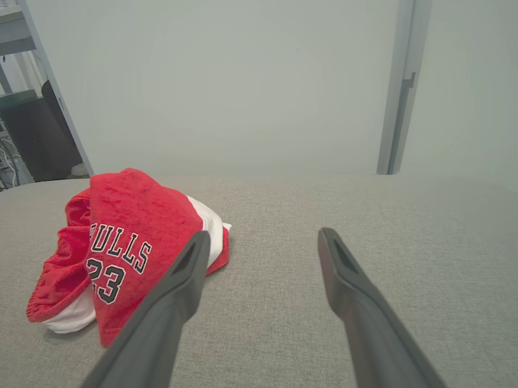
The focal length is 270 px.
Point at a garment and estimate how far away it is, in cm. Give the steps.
Location: (136, 220)
Edge pixels: (103, 344), (165, 188)
Size in pixels = √((165 - 103)² + (344 - 188)²) = 168 px
Actual size ≈ 14.8 cm
Distance = focal length × actual size / size in pixels = 270 × 14.8 / 168 = 23.8 cm
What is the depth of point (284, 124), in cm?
75.8
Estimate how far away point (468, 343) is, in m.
0.207
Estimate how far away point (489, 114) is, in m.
0.651
